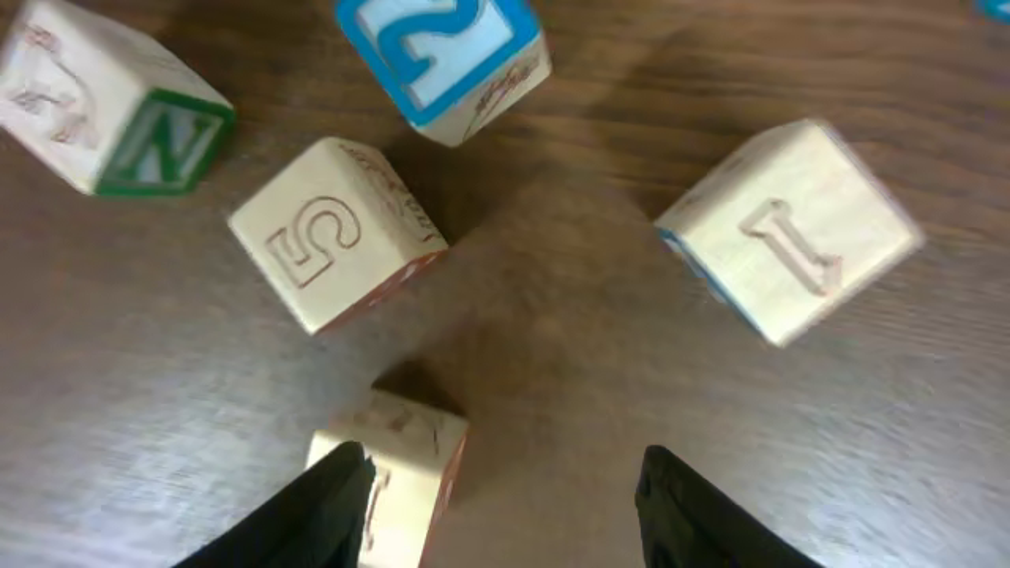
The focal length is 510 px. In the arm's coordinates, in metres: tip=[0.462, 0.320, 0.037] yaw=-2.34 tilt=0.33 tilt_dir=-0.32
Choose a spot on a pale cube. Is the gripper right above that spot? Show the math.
Pale cube: pixel (403, 458)
Spot straight below the gripper: (524, 393)
Offset right in the picture ≈ -0.023 m
Offset up in the picture ≈ -0.006 m
Picture right, in the arm's axes = (cos(yaw), sin(yaw)) = (cos(-2.34), sin(-2.34)) = (-0.696, -0.718)
Picture up, in the arm's axes = (-sin(yaw), cos(yaw)) = (0.718, -0.696)
Move = offset right × picture right + offset up × picture up = -0.023 × (-0.696, -0.718) + (-0.006) × (0.718, -0.696) = (0.012, 0.021) m
New position = tip + move = (0.462, 0.320) + (0.012, 0.021) = (0.474, 0.341) m
Distance to move = √(0.012² + 0.021²) = 0.024 m
Lined up (within 0.02 m)? 0.024 ≥ 0.02, so no
